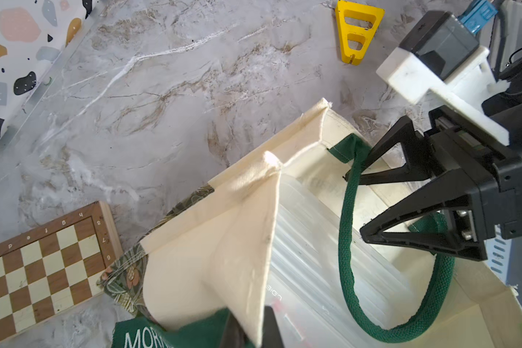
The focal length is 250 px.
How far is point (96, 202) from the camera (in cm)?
37.2
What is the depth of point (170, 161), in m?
0.419
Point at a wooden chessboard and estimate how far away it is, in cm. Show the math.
Position in the image: (23, 274)
Edge pixels: (4, 241), (39, 322)
Size in pixels = sqrt((39 - 4)^2 + (322 - 241)^2) = 88 px
Real size ≈ 12.0 cm
Depth = focal length * real size / size in pixels = 250 * 12.0 / 88 = 34.1 cm
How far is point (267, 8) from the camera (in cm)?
50.6
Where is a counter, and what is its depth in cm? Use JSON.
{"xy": [174, 85], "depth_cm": 45.6}
